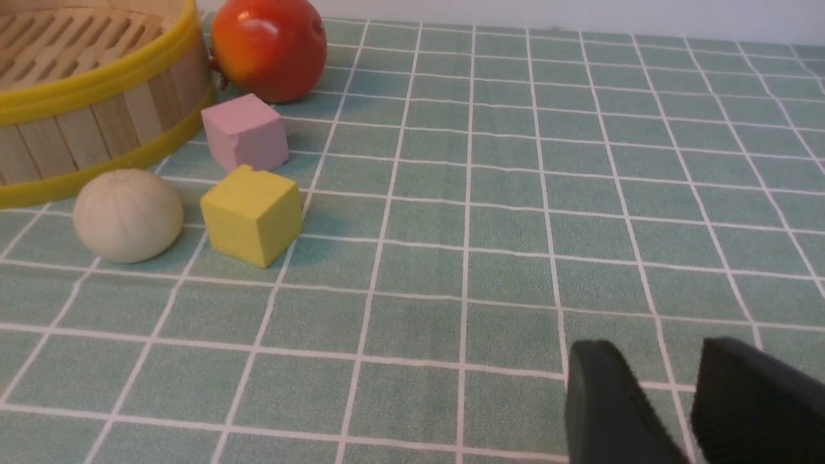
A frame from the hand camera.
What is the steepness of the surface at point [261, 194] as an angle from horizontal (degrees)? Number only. 0
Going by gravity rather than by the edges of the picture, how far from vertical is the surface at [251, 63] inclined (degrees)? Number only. 3
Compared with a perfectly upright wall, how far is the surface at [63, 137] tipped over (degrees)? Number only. 0
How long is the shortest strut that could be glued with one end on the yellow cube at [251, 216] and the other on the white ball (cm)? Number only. 1.5
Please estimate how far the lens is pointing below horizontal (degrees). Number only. 43
